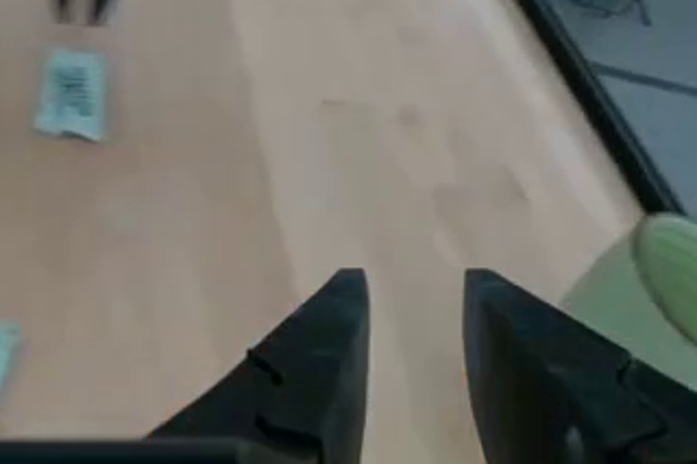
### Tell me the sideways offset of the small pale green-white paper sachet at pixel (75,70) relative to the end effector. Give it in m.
Left 0.155 m

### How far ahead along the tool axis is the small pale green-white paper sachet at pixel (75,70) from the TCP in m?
~0.276 m

